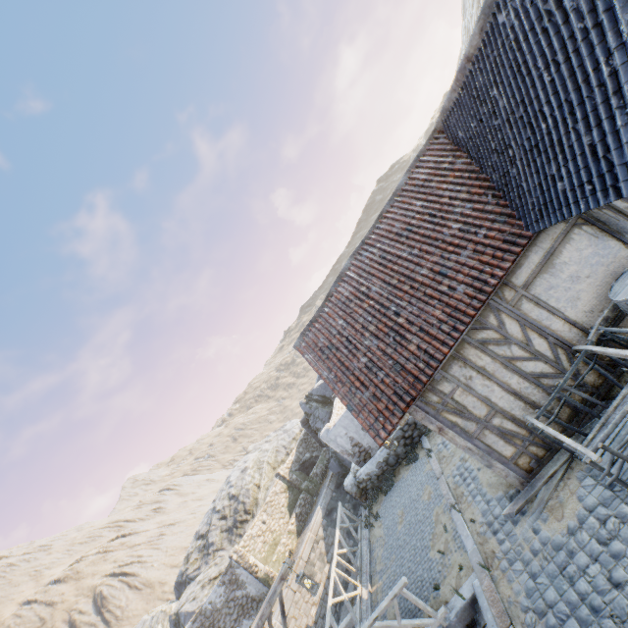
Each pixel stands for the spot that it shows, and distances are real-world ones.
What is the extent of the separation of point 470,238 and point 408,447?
9.18 metres

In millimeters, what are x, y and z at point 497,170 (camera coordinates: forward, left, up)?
(6816, -3973, 3121)

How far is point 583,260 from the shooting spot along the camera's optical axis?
20.4 ft

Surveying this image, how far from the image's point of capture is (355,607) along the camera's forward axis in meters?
10.0

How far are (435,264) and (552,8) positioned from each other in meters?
4.43

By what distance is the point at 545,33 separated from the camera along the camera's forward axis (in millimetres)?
4426

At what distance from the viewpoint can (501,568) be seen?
5.99 meters

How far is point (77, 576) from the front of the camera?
50.8m

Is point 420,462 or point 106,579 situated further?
point 106,579

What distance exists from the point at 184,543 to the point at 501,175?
2514 inches

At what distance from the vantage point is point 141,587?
4328cm

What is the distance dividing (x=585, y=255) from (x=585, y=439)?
11.6ft

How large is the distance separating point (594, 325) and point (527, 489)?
140 inches

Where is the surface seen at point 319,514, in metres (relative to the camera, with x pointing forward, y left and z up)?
(19.53, -0.34, -12.48)

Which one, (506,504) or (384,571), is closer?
(506,504)

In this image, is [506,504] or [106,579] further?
[106,579]

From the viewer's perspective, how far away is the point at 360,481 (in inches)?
537

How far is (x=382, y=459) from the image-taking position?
13.2 metres

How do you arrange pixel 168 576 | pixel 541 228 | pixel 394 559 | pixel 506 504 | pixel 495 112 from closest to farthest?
pixel 541 228 → pixel 495 112 → pixel 506 504 → pixel 394 559 → pixel 168 576

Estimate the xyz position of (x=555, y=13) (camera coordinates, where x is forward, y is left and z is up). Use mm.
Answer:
(4121, -3175, 3947)

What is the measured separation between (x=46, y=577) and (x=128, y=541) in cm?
1652

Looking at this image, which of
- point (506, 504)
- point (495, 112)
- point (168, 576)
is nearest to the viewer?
point (495, 112)

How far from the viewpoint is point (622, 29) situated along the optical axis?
345 cm
